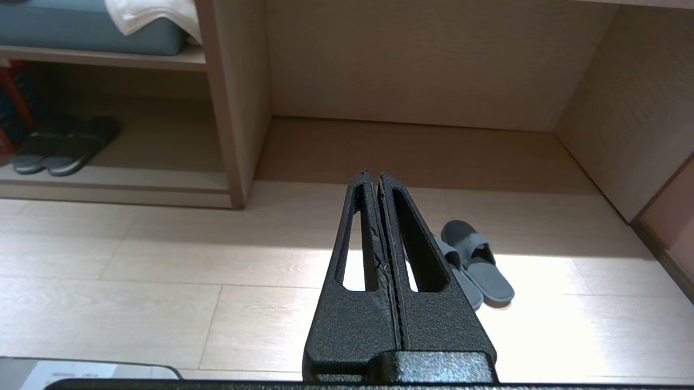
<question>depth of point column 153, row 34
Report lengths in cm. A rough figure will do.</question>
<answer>That's 71 cm.</answer>
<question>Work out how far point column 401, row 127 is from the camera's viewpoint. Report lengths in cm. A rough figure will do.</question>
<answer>It's roughly 139 cm from the lens.</answer>
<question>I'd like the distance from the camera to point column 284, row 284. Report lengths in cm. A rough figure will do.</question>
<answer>Its depth is about 84 cm.</answer>
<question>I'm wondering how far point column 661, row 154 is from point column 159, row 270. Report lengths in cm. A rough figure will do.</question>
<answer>About 137 cm, straight-line.</answer>
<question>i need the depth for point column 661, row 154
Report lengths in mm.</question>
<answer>Roughly 963 mm from the viewpoint.</answer>
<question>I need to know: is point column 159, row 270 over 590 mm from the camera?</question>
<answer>yes</answer>
